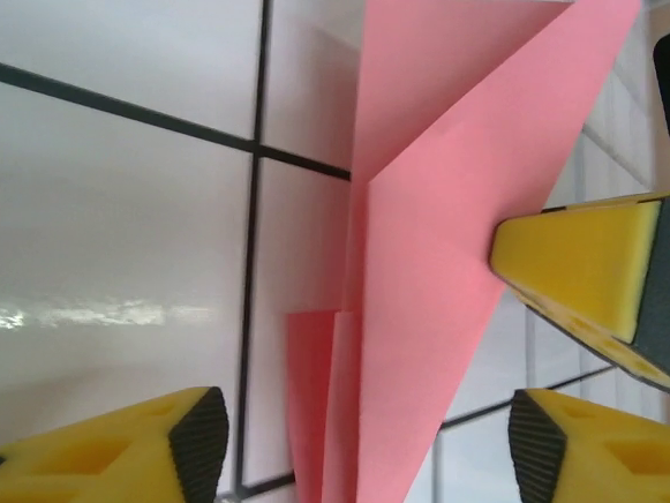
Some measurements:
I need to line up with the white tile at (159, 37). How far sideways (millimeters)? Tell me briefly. Roughly 54 mm left for the white tile at (159, 37).
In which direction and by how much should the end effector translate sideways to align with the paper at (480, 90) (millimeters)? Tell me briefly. That's 31 mm right.
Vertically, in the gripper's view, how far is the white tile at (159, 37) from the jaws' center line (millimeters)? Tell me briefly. 68 mm up in the wrist view.
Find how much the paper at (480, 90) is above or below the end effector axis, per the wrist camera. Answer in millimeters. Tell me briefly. Around 54 mm up, I think.
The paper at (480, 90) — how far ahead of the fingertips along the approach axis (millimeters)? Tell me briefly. Approximately 61 mm.
